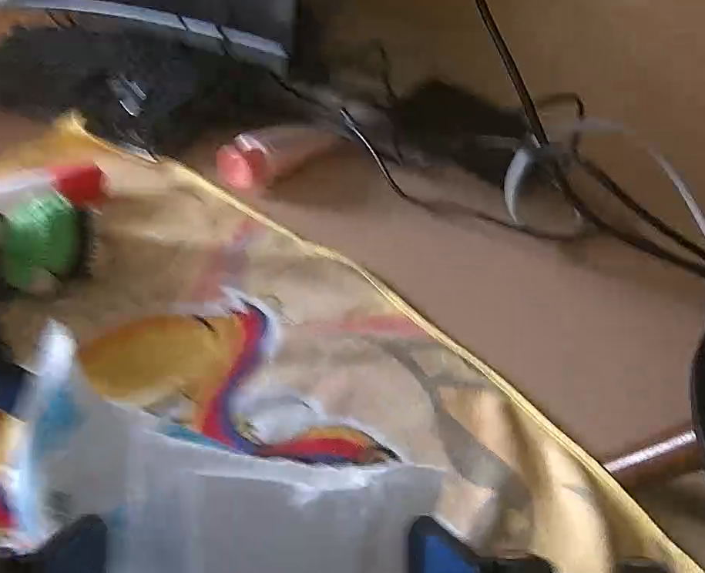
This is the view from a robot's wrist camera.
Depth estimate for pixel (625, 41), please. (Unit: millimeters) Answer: approximately 339 millimeters
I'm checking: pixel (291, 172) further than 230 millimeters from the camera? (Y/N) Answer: Y
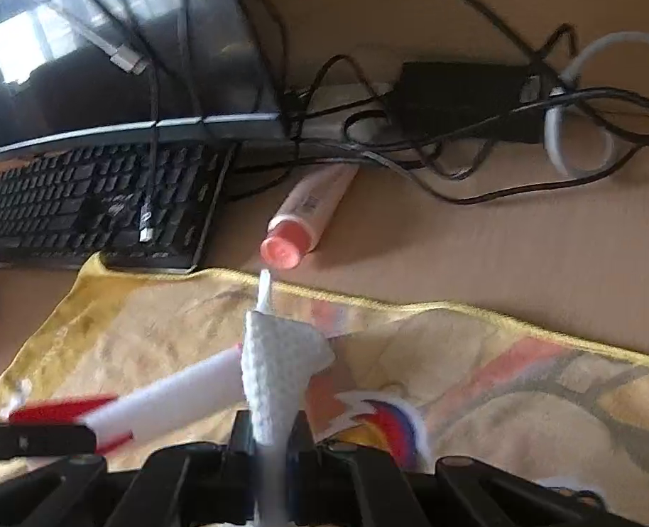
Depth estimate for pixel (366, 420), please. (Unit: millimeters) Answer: approximately 239 millimeters
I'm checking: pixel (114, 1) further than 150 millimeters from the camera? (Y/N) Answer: Y
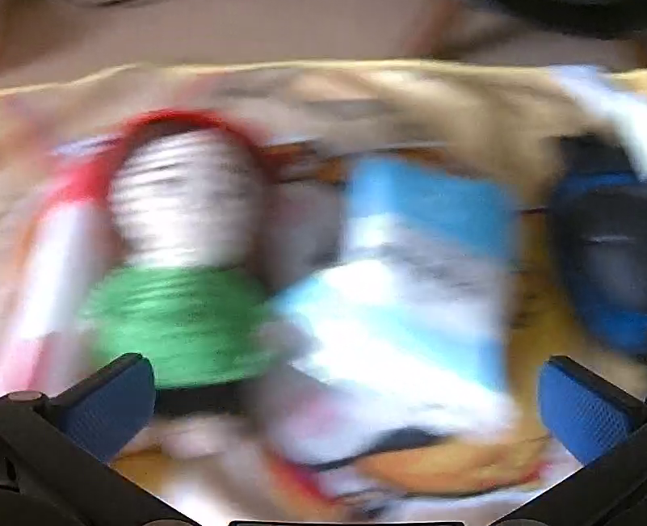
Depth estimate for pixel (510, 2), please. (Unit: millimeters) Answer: approximately 327 millimeters
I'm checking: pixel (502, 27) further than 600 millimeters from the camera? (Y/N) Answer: N
